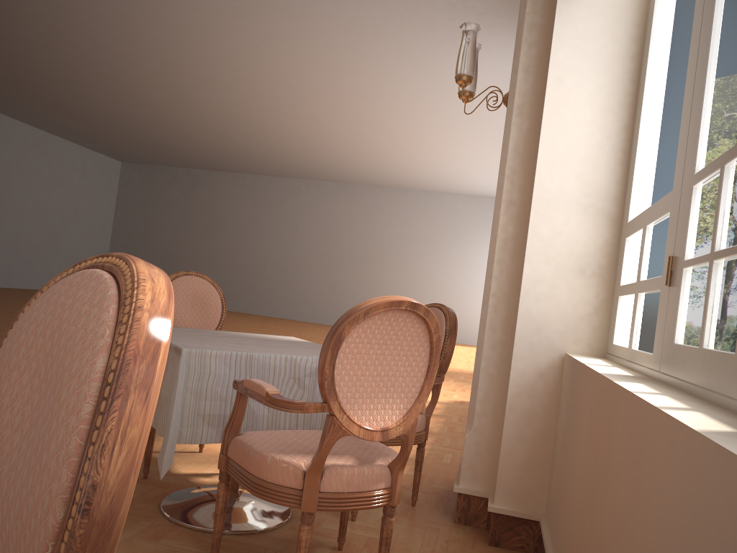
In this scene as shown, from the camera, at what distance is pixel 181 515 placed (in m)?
2.38

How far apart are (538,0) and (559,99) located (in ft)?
1.77

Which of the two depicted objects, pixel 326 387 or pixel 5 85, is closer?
pixel 326 387

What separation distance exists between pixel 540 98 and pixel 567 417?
138cm

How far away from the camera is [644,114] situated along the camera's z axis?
92.8 inches

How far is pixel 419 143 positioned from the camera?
12.4m

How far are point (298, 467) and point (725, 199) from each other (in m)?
1.25

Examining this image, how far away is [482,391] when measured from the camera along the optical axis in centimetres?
274

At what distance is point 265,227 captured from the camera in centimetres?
1830

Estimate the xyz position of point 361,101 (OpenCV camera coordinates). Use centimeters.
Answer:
(-11, -292, 1018)

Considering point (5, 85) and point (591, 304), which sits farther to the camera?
point (5, 85)

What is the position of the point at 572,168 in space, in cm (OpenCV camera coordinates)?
(81, -46, 254)

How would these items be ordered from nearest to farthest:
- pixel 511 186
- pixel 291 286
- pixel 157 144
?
pixel 511 186
pixel 157 144
pixel 291 286

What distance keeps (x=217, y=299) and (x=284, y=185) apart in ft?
50.0

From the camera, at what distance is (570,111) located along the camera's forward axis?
2.55 metres

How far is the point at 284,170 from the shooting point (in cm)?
1715

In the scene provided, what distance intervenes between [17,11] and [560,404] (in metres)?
8.82

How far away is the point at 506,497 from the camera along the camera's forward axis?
8.30 ft

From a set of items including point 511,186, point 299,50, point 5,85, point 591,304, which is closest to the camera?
point 591,304

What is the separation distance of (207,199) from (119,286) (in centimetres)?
1869

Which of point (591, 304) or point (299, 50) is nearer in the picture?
point (591, 304)

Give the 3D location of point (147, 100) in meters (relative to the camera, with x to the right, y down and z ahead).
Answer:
(-4.11, -3.41, 11.84)

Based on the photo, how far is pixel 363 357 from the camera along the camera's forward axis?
176 centimetres
